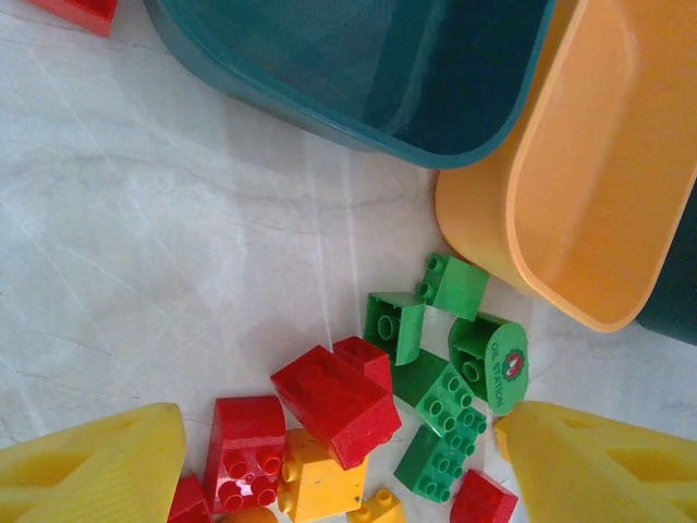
1. Tell me how far into the scene the yellow-orange bin near (589,185) sits, measured from the camera.
12.6 inches.
2. Give me the depth of point (357,284).
9.3 inches.
3. What's the z-distance of point (390,241) from the camera?
9.6 inches.
4. Check whether the camera can see a teal bin. Return a boolean.
True
